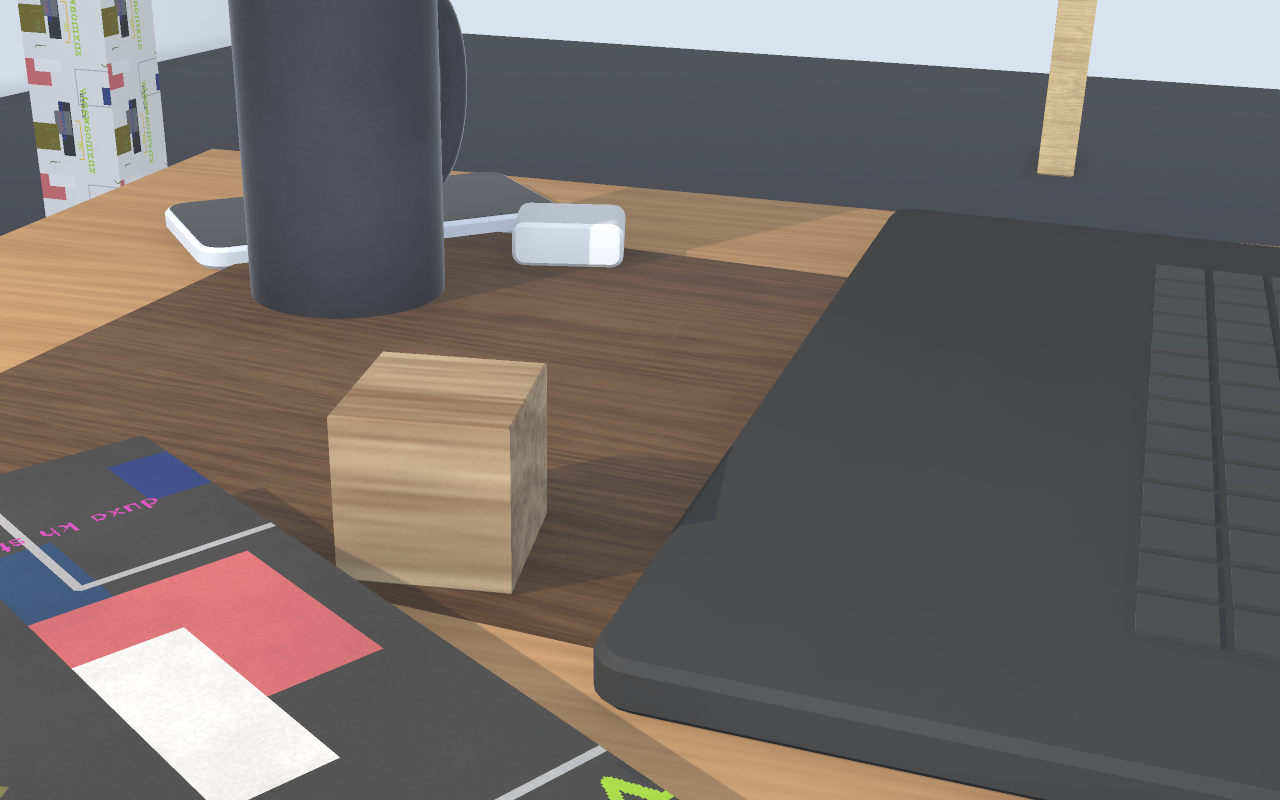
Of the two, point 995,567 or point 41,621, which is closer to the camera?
point 41,621

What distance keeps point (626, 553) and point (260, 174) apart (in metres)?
0.207

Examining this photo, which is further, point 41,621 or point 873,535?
point 873,535

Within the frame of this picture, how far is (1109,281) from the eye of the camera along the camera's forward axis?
20.17 inches

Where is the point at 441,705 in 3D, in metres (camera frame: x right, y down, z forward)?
(-0.033, 0.051, 0.253)

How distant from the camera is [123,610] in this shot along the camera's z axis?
27.9 cm

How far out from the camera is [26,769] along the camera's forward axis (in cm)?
23.4

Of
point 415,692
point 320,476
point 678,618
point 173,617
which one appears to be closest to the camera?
point 415,692

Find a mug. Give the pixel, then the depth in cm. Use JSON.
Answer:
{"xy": [347, 150], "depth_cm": 46.8}

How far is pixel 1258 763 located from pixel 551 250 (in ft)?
1.105

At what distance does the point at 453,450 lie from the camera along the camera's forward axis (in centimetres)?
31.5

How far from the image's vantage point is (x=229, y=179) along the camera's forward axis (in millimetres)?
659

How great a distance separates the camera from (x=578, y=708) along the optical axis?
0.955 feet

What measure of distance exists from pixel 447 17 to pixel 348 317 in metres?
0.119

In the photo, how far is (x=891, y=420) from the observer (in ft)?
1.299

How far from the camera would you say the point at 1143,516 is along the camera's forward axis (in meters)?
0.345

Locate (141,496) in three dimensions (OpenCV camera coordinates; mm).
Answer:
(-107, 21, 322)

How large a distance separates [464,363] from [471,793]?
0.135 meters
